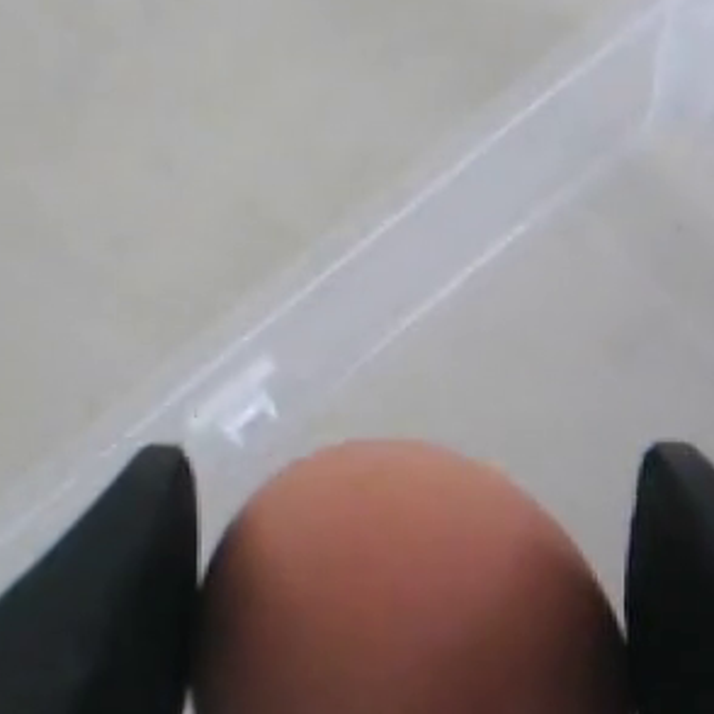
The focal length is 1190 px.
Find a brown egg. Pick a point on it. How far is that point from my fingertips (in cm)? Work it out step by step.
Where the fingertips would meet: pixel (418, 531), depth ~ 12.0 cm
Brown egg: pixel (414, 656), depth ~ 9.7 cm
Ahead = object depth - fingertip depth = 9.7 - 12.0 = -2.3 cm
Right of the fingertips ~ 0.0 cm
Down from the fingertips ~ 0.4 cm
Straight-line distance = sqrt(ahead**2 + right**2 + down**2) = sqrt((-2.3)**2 + 0.0**2 + 0.4**2) = 2.3 cm
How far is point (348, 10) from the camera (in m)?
0.425
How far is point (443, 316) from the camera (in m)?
0.369
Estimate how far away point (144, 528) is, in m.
0.098
